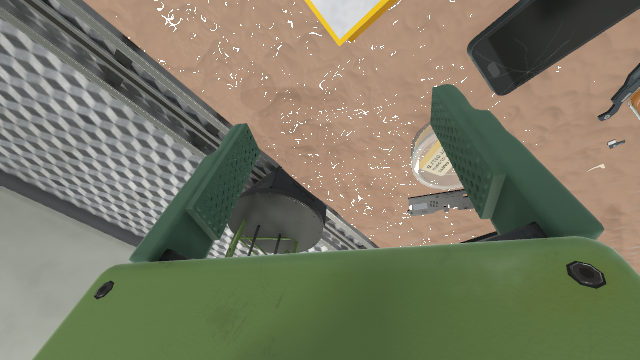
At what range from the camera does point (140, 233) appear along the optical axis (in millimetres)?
1857

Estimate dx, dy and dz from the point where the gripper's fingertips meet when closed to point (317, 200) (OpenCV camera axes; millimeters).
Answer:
(-23, 144, 1165)

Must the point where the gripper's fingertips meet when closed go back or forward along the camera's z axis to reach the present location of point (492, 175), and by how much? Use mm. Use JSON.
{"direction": "back", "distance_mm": 69}

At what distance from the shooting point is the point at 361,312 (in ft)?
0.132

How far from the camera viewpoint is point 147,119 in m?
1.120

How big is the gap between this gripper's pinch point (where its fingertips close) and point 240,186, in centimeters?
6.5

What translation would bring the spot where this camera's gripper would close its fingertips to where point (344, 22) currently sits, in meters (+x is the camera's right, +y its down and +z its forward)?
(0.010, -0.091, 0.048)

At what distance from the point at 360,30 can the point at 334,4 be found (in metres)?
0.027

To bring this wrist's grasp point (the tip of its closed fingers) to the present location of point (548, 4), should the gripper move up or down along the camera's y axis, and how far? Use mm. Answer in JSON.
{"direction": "up", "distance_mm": 89}

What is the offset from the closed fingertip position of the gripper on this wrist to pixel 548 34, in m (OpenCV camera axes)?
(0.160, -0.075, 0.037)

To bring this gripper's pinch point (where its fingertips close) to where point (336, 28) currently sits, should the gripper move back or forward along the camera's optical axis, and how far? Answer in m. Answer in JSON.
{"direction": "forward", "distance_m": 0.052}

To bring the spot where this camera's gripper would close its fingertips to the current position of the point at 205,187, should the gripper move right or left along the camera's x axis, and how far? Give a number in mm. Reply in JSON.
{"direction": "left", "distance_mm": 58}

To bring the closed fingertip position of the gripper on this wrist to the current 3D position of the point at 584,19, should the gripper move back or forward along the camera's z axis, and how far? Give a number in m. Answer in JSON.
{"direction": "forward", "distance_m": 0.030}

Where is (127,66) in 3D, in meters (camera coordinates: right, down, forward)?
(-0.788, -0.465, 0.989)

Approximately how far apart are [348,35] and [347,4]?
2.1 centimetres

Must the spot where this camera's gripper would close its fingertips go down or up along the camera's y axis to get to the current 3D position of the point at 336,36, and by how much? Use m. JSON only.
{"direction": "up", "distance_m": 0.084}

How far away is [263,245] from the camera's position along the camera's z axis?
134.5 cm

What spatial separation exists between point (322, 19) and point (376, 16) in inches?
1.65

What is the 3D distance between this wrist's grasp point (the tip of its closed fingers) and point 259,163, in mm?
1196

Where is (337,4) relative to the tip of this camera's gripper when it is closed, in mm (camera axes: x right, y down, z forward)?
(4, -100, 41)
